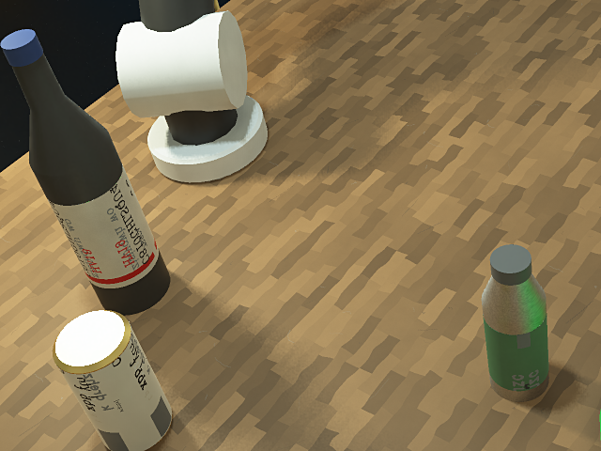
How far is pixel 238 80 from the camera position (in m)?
1.036

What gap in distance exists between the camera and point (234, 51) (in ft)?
3.366

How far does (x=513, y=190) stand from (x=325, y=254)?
0.205 metres

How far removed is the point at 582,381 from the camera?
75.9 cm

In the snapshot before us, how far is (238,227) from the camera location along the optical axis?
0.991m

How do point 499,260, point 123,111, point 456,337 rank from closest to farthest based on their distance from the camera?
point 499,260
point 456,337
point 123,111

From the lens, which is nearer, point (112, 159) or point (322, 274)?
point (112, 159)

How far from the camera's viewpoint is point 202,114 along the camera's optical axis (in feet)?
3.381

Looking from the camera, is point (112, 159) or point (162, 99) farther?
point (162, 99)

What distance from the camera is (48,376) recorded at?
0.887 m

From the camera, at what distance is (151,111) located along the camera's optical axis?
3.359ft

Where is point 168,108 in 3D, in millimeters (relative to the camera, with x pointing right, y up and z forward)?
(-146, 129, 1017)

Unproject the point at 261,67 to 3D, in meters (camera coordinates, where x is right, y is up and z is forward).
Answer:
(-0.052, 0.210, 1.220)

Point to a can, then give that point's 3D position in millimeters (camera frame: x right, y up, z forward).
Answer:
(113, 381), at (-149, -124, 732)

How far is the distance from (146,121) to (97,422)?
20.06 inches

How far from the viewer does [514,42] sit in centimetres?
114.1

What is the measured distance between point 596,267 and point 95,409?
46.5 cm

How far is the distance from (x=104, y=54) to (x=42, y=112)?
236.4 cm
